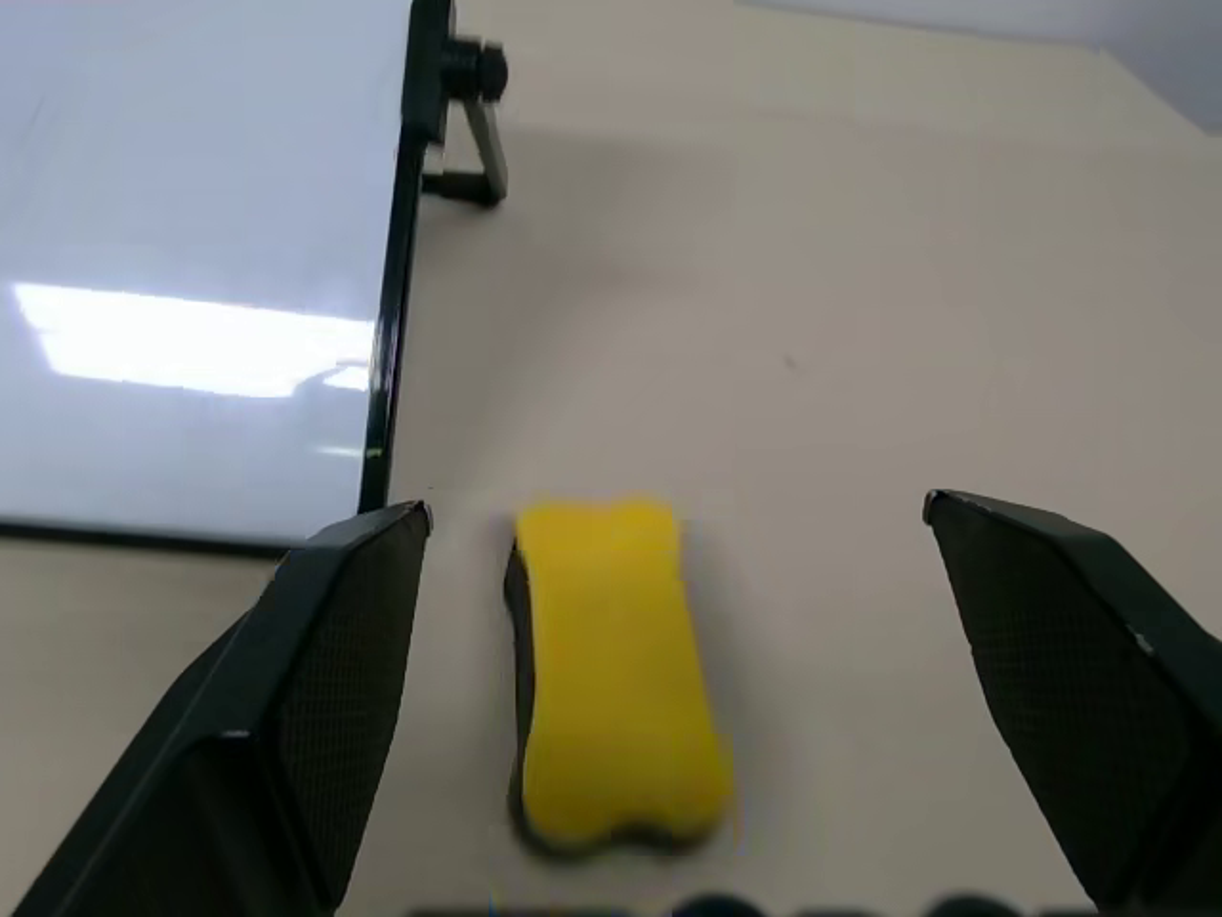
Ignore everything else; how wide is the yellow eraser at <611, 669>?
roughly 0.037 m
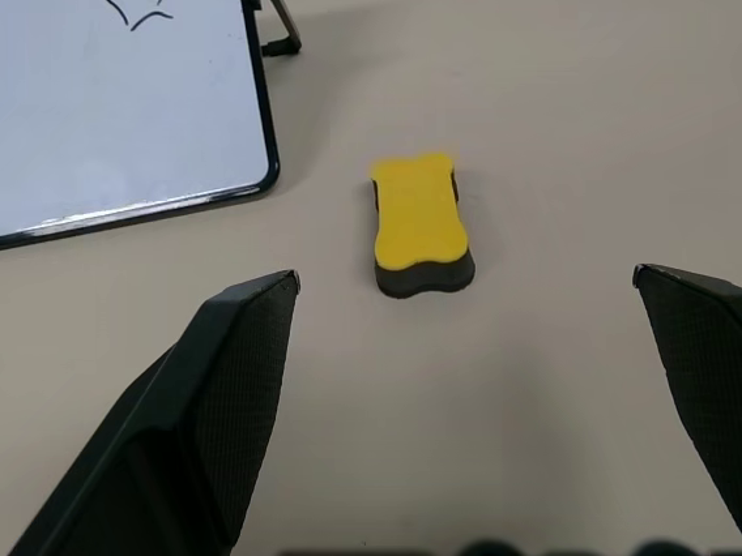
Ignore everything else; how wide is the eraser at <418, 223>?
roughly 0.031 m
